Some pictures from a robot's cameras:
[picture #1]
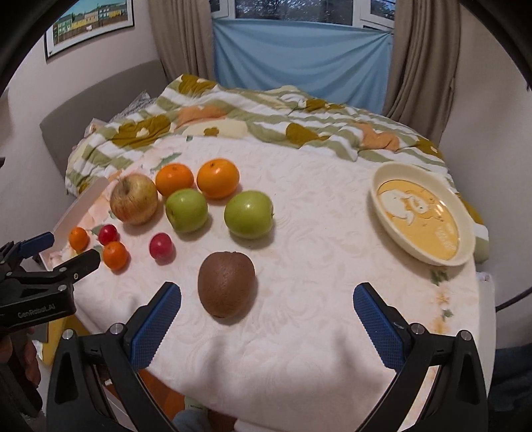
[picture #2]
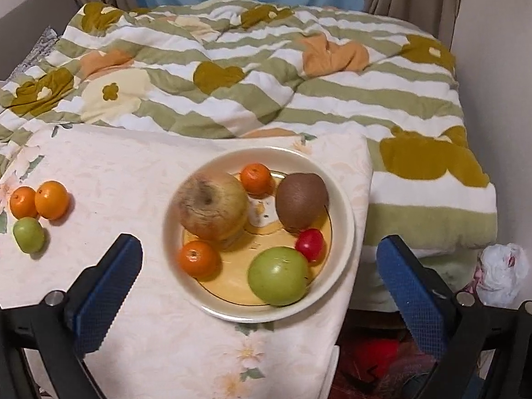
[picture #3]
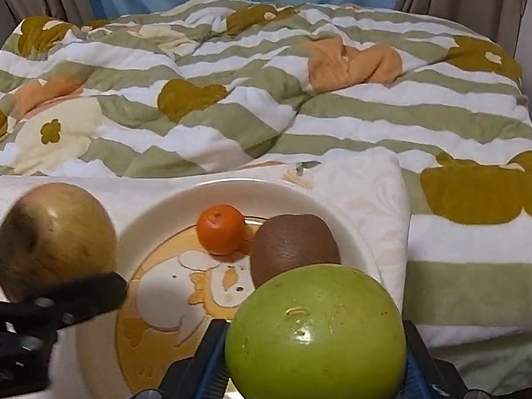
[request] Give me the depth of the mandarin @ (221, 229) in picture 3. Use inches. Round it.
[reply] Approximately 10 inches.
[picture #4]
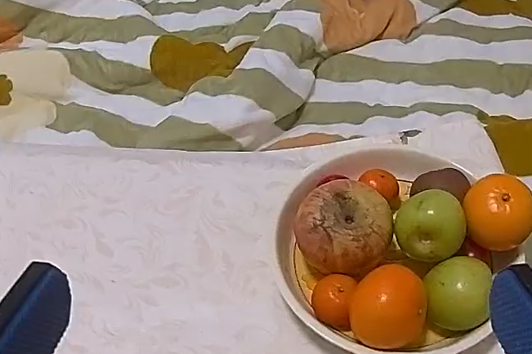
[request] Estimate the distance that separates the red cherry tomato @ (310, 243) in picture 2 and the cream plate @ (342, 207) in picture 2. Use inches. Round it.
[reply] About 2 inches.
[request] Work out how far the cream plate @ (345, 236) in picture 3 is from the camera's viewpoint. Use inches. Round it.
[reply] Roughly 9 inches from the viewpoint.
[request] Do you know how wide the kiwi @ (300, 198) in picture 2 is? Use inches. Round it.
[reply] About 2 inches, judging by the image.
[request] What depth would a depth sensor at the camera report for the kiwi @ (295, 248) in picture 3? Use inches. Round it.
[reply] I'd say 8 inches.
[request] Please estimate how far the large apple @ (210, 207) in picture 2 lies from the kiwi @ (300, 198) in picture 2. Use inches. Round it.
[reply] Just about 3 inches.
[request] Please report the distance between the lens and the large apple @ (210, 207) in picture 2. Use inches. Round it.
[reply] Around 10 inches.
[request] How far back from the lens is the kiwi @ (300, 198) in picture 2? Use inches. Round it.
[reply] Somewhere near 11 inches.
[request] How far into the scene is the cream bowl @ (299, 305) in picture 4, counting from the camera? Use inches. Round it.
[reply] About 13 inches.
